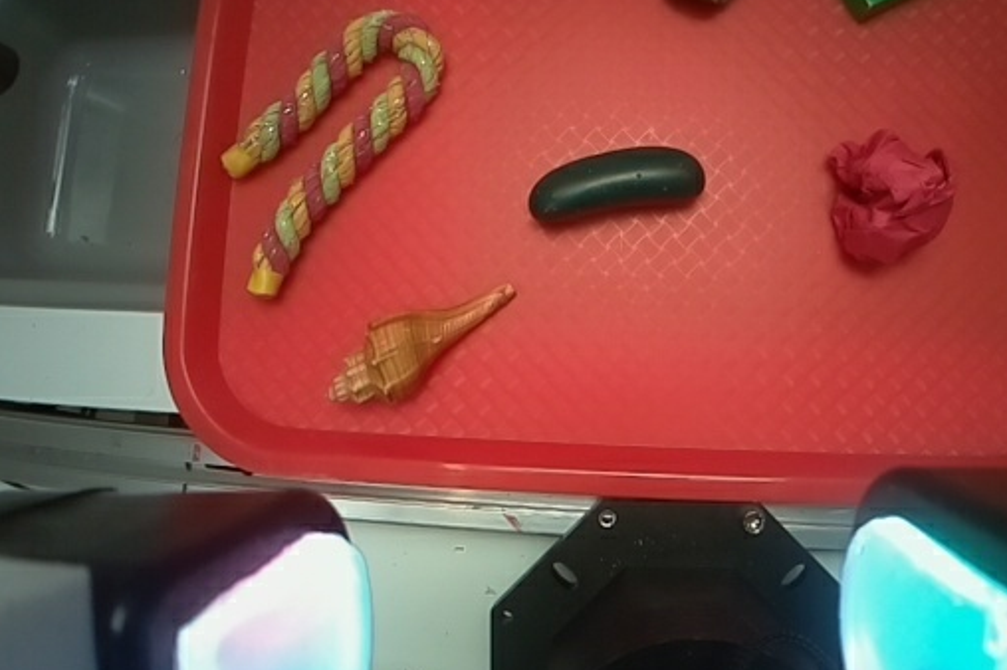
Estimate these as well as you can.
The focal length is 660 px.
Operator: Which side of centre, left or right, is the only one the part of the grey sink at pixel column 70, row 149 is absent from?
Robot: Right
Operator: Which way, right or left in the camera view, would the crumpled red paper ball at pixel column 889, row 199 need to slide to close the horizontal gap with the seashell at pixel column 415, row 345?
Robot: Left
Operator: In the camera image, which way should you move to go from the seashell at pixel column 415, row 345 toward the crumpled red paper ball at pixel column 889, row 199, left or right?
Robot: Right
